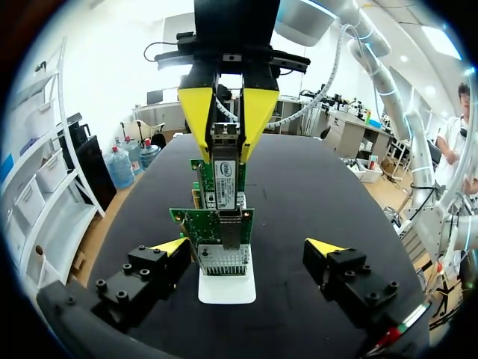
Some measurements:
Determine the physical width of the white label near (225,168).
1.2 cm
For this image, determine the depth of the white label near (225,168).
9.6 cm
